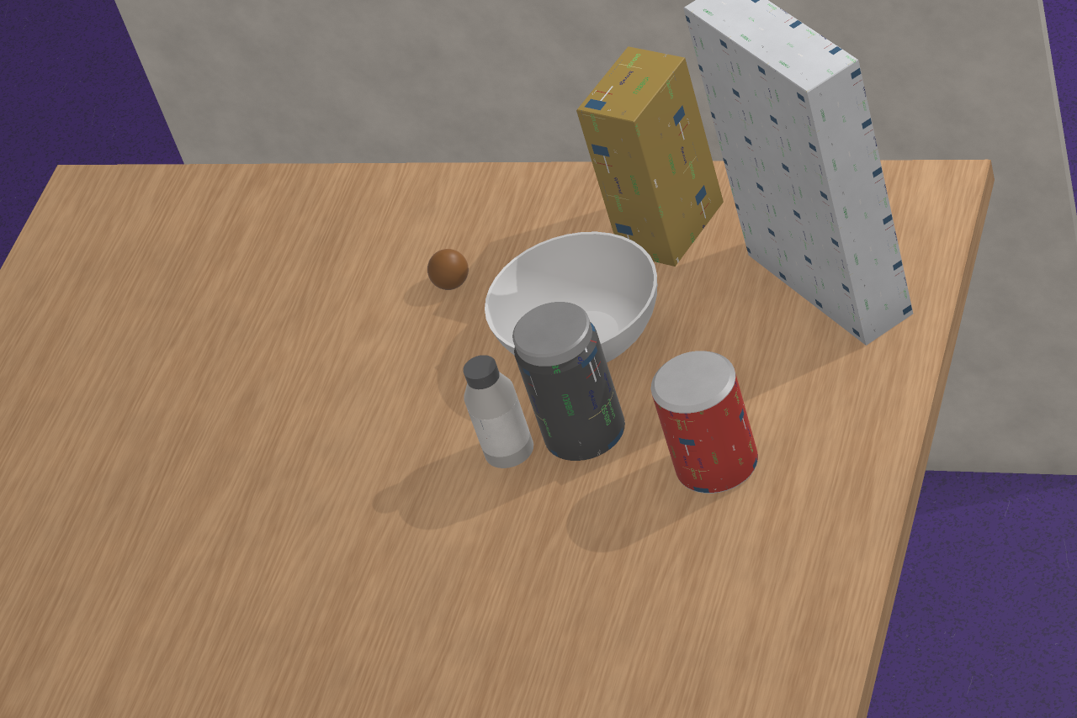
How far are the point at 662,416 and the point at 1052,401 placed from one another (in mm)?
956

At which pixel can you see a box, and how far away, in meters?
[802,161], 2.564 meters

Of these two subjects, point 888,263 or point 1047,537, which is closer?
point 888,263

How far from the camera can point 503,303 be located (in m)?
2.775

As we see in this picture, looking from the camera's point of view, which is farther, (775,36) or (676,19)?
(676,19)

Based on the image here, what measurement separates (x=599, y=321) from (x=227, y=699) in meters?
0.514

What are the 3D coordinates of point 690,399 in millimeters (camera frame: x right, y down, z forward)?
(129, 35, 2521)

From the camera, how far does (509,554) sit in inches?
102.24

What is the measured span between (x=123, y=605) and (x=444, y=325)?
0.415m

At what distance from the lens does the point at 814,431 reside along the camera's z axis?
2.614 metres

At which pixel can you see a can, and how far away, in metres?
(704,421), 2.524 metres

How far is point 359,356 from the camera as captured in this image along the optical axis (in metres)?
2.831

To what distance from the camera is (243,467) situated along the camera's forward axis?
2.760m

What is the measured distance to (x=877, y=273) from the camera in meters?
2.635

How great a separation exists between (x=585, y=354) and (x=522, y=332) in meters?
0.060

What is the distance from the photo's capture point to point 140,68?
14.733 ft

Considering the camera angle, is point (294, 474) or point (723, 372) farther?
point (294, 474)

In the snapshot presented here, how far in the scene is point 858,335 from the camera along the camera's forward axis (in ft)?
8.781

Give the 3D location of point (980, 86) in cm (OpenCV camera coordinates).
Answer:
(45.6, -28.2, 306.2)
